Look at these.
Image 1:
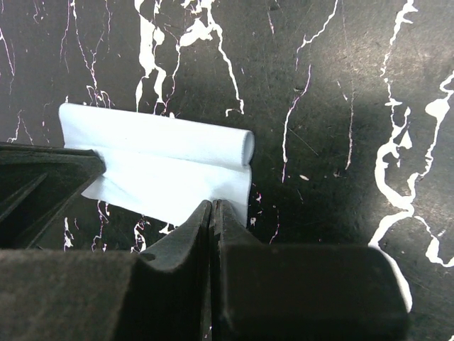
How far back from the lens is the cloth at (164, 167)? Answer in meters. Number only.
0.164
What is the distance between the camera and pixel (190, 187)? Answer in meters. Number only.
0.159
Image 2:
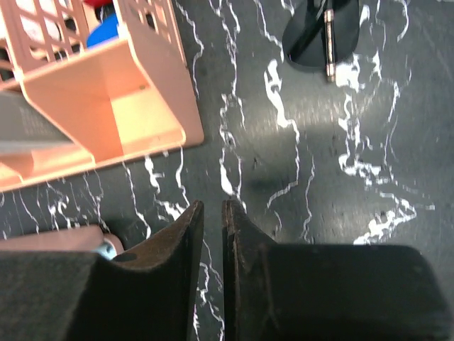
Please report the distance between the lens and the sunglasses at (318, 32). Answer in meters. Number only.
0.207
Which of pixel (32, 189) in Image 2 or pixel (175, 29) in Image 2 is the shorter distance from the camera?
pixel (175, 29) in Image 2
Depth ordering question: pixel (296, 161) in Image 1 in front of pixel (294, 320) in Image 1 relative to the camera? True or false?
False.
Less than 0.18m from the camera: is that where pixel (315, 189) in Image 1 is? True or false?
True.
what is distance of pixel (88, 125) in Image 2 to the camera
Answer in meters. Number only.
0.226
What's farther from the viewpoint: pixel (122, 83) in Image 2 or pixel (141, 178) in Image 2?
pixel (141, 178) in Image 2
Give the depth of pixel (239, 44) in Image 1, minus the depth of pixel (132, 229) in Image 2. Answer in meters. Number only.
-0.141
